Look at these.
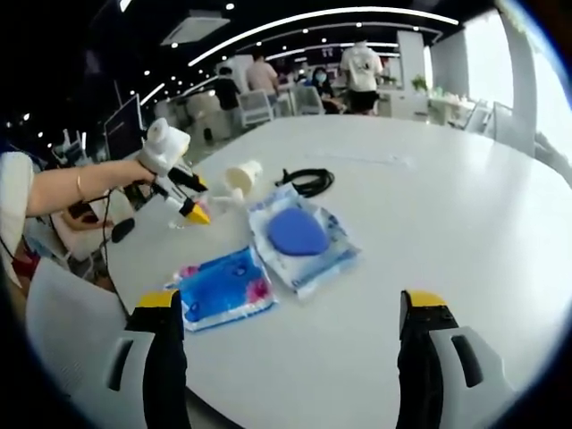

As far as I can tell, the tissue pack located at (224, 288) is 0.221 m from the camera.
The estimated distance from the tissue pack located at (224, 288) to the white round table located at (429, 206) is 0.362 m.
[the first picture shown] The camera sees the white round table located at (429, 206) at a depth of 0.280 m.
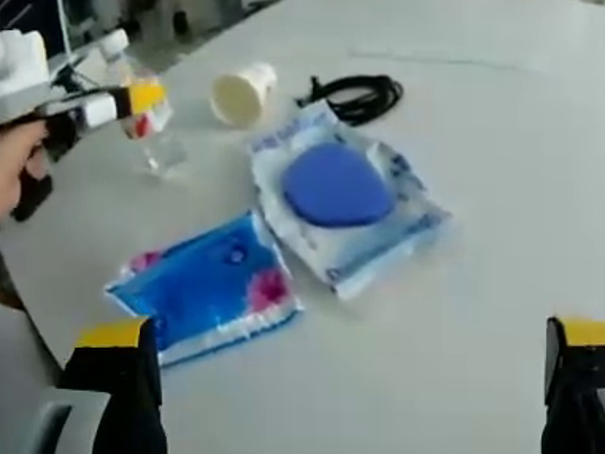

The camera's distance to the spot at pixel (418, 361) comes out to 0.181 m.
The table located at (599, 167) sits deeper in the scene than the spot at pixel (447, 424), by 0.068 m.
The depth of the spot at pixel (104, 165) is 0.439 m.
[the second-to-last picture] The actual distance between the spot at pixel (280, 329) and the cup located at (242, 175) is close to 0.302 m.
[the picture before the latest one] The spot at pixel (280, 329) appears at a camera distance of 0.180 m.
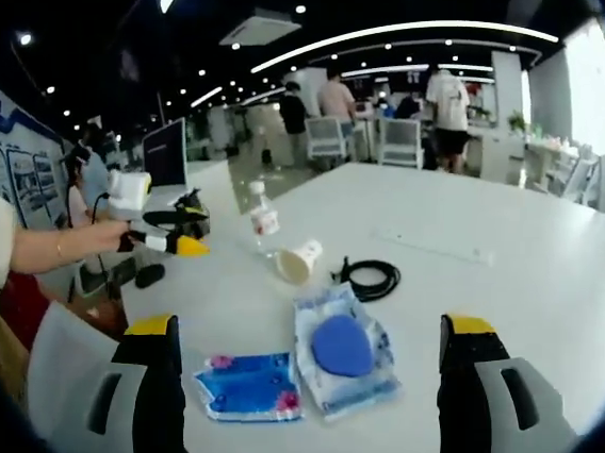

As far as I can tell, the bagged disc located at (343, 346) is 0.277 m from the camera.
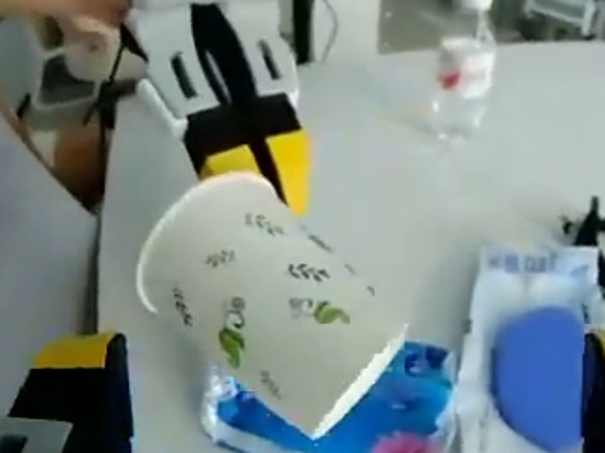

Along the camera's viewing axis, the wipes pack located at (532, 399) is 0.195 m out.
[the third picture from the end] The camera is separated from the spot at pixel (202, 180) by 0.350 m.
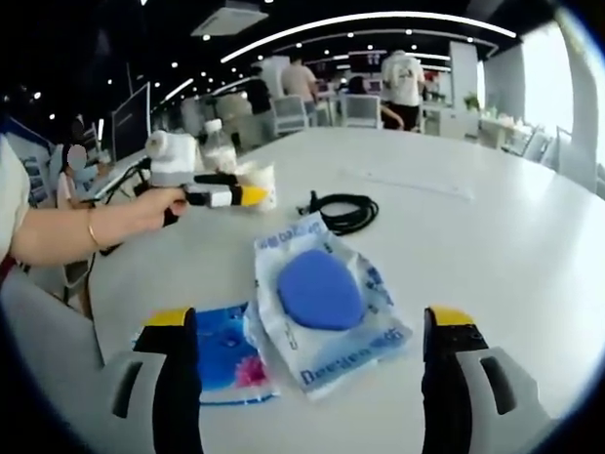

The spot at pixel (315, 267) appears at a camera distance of 0.228 m.
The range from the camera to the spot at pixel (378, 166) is 0.471 m.
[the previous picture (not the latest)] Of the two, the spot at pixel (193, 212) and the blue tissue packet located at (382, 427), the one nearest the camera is the spot at pixel (193, 212).
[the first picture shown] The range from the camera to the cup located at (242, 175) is 0.384 m.
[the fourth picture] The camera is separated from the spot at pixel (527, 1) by 2.048 m.
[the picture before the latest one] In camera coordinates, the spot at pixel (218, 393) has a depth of 0.221 m.
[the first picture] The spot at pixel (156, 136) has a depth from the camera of 0.207 m.
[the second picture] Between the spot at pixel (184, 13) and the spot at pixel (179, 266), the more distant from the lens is the spot at pixel (184, 13).
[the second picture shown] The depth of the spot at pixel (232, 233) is 0.226 m.
